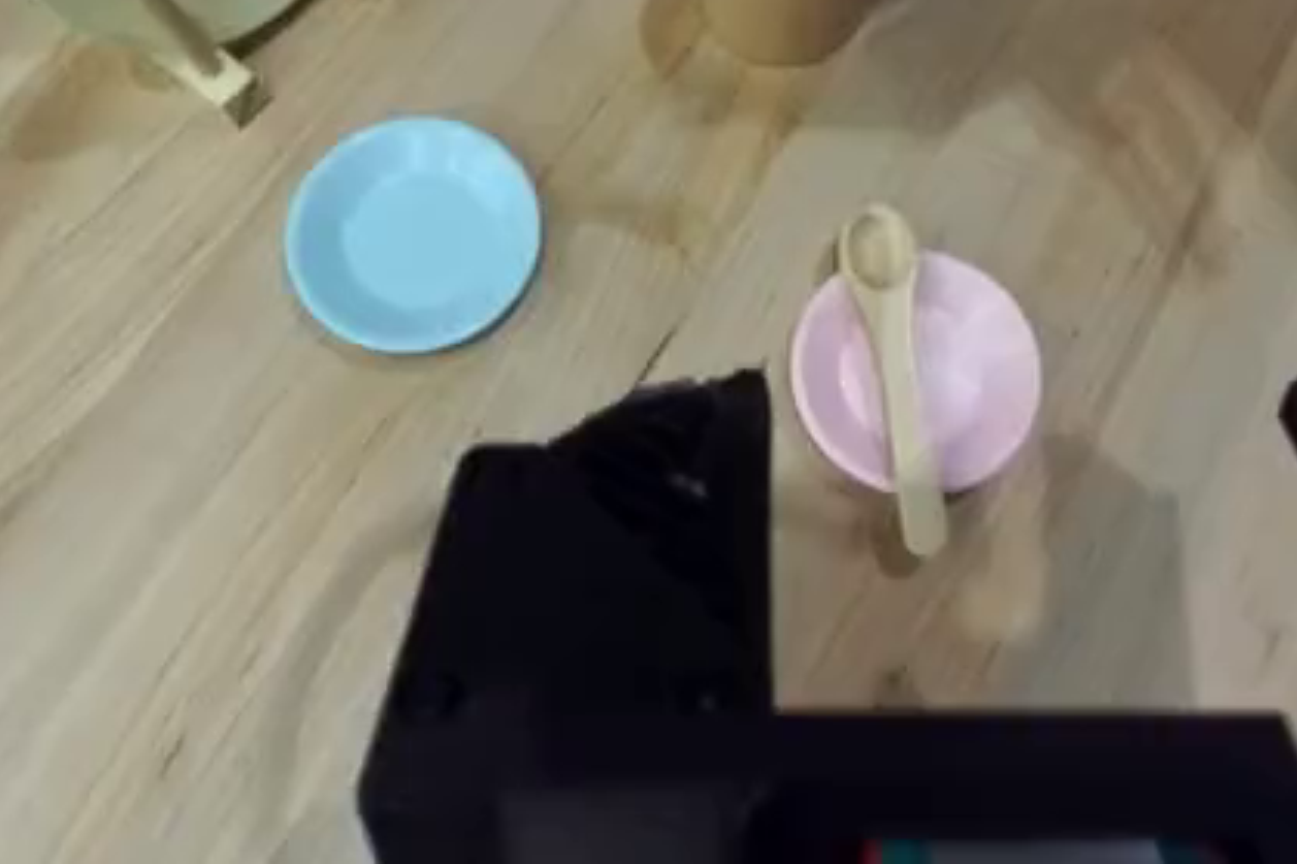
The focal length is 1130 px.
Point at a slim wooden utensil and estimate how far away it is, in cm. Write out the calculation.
Position in the image: (877, 243)
Edge pixels: (870, 206), (929, 557)
Size in the image = √((929 - 870)² + (557 - 206)²) = 356 px
Real size ≈ 11.3 cm
Distance = focal length · real size / size in the image = 1130 · 11.3 / 356 = 35.9 cm
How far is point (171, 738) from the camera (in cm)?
31.8
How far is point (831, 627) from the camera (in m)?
0.338
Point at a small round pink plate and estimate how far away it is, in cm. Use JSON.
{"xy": [973, 342], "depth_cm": 36.1}
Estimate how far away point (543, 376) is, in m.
0.355
